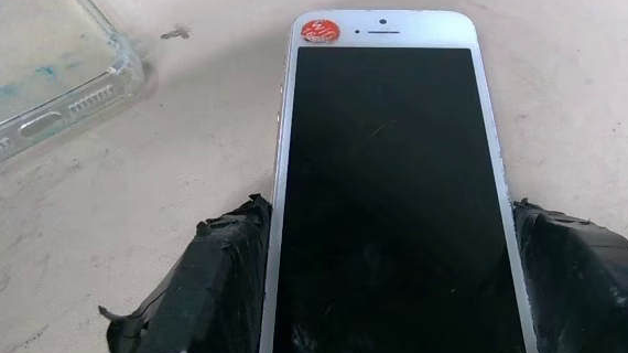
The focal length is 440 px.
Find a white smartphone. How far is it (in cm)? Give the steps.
Location: (389, 223)
Opposite edges: (269, 232), (515, 232)
Size in pixels = 515 - 269 = 246 px
Actual size ~ 5.5 cm
Distance = focal length * actual size / size in pixels = 440 * 5.5 / 246 = 9.8 cm
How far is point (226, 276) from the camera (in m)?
0.068
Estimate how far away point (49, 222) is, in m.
0.108
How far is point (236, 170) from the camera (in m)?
0.114
